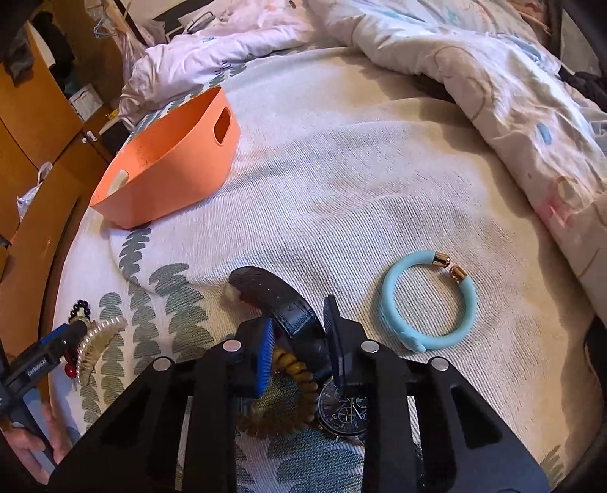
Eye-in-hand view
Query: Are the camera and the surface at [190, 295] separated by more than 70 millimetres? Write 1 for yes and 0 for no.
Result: 1
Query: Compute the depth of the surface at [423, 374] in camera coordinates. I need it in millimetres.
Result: 65
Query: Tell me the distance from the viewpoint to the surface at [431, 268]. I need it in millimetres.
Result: 133
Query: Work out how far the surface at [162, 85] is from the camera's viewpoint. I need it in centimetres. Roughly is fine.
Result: 45
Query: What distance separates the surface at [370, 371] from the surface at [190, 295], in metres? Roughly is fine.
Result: 0.14
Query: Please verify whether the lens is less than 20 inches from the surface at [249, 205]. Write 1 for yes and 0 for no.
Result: 1
